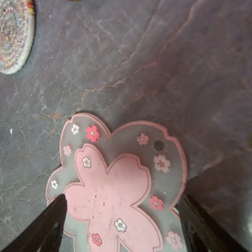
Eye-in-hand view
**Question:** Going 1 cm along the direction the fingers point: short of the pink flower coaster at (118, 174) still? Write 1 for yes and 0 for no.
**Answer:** 1

